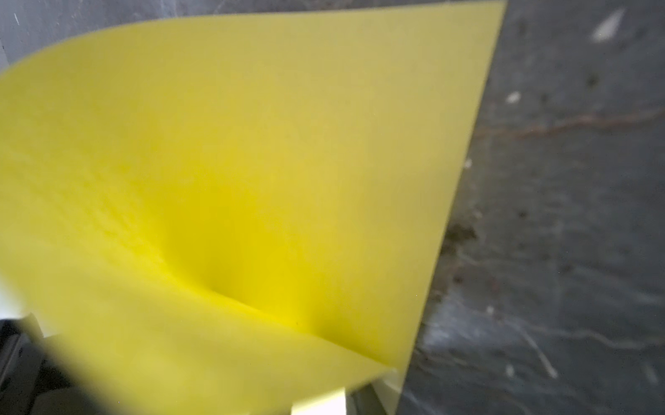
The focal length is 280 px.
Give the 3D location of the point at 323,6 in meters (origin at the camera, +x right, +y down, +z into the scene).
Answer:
(-0.002, -0.044, 0.067)

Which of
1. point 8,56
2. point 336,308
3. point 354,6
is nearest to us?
point 354,6

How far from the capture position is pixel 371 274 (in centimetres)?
7.5

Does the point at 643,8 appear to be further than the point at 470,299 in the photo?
No

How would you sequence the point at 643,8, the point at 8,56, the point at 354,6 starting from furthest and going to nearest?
the point at 8,56, the point at 354,6, the point at 643,8

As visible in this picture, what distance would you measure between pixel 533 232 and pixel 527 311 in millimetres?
16

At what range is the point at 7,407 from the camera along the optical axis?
0.09 meters

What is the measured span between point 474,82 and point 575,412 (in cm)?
6.4

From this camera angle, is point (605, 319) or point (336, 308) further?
point (336, 308)

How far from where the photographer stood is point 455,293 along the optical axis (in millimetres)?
66

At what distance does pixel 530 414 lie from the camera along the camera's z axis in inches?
2.44

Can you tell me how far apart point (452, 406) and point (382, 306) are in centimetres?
3.0

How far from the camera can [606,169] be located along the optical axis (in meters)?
0.05

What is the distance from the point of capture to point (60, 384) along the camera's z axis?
0.359 ft

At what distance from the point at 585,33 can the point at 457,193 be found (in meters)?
0.03

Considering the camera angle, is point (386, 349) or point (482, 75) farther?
point (386, 349)

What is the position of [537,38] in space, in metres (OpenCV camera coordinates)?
(0.032, -0.025, 0.047)

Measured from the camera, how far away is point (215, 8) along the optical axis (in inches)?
3.50

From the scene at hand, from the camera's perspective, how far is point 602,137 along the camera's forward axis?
0.04 metres

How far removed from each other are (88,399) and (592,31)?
174 millimetres

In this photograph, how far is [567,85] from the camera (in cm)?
4.6

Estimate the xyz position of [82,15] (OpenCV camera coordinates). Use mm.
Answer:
(-140, -101, 155)

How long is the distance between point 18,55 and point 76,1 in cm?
24.4
